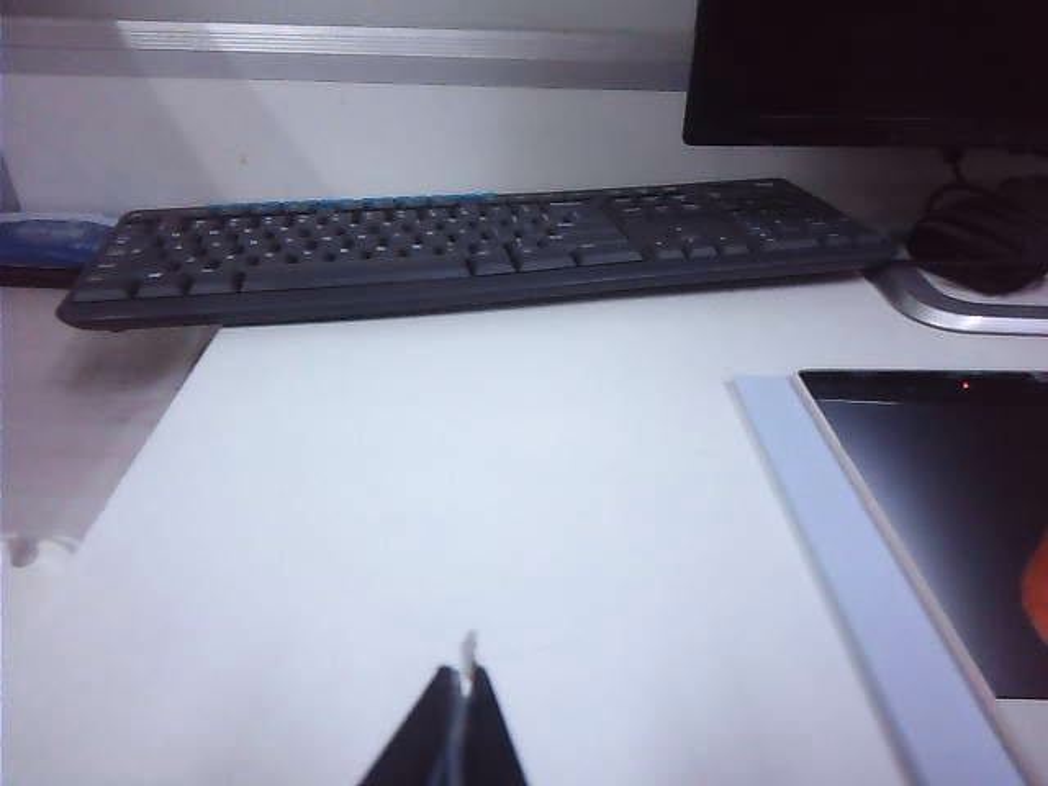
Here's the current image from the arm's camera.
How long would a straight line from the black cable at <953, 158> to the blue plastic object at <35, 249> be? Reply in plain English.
Between the black cable at <953, 158> and the blue plastic object at <35, 249>, the distance is 64 centimetres.
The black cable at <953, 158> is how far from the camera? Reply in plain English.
Measured from the camera, the black cable at <953, 158> is 51 centimetres away.
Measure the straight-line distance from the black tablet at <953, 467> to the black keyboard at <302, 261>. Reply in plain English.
A string stretched from the black tablet at <953, 467> to the black keyboard at <302, 261> would measure 32 centimetres.
